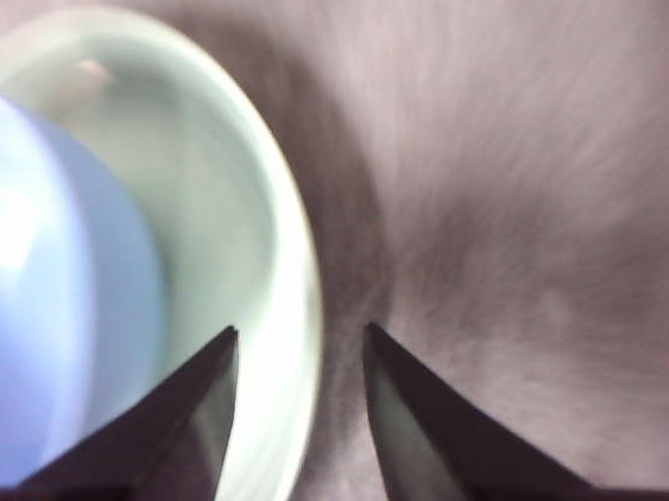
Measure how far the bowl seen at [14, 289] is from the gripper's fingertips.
Approximately 4.8 inches
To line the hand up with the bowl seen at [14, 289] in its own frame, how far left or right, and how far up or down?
Left: 4.0 inches and down: 0.9 inches
